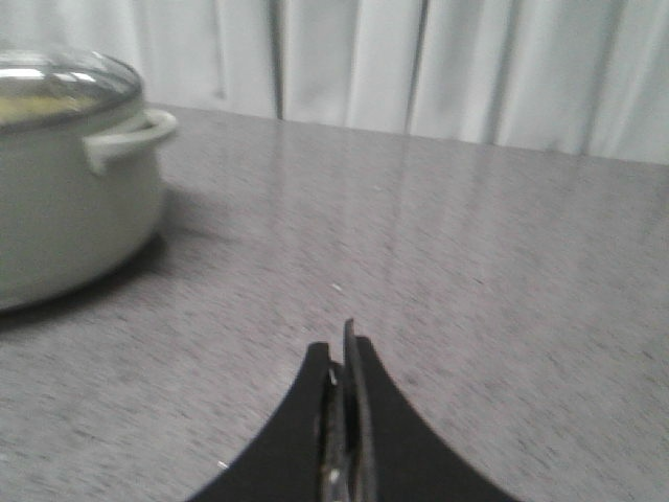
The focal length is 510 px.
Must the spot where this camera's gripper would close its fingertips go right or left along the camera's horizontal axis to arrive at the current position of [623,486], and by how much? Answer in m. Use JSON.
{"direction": "right", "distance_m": 0.148}

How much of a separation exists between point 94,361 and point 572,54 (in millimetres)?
633

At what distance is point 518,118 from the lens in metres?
0.703

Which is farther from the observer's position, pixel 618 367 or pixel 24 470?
pixel 618 367

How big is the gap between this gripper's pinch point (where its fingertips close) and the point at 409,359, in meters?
0.236

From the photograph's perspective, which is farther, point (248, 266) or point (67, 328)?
point (248, 266)

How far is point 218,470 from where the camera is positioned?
0.876ft

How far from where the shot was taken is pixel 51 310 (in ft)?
1.219

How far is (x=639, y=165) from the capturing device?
67.8cm

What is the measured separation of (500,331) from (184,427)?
0.224m

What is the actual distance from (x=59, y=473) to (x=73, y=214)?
0.159 meters

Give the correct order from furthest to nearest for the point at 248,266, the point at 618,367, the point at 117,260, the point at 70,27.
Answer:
the point at 70,27, the point at 248,266, the point at 117,260, the point at 618,367

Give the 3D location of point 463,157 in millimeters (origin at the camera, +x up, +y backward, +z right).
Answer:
(108, -682, 175)

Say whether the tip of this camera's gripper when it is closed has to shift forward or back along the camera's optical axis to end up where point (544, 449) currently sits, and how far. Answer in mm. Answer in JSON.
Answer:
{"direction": "forward", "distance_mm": 169}

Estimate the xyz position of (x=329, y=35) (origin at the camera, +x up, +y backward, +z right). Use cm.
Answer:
(28.6, -72.6, -0.2)

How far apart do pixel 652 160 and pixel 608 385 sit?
478 mm

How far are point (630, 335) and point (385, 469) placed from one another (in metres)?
0.374

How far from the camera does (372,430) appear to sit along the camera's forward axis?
7.8cm

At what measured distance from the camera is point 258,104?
79.3cm

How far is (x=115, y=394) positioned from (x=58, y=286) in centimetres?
9.6

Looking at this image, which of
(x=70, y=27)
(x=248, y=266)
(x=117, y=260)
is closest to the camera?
(x=117, y=260)

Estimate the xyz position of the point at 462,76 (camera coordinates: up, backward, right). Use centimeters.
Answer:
(22.0, -70.4, 17.8)

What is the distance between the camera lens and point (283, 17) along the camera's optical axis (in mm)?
728

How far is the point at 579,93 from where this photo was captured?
26.38 inches

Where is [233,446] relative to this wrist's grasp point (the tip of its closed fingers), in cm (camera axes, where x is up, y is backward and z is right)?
(-7.9, -16.3, -5.6)

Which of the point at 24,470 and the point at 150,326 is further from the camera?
the point at 150,326

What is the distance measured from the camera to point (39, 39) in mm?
837
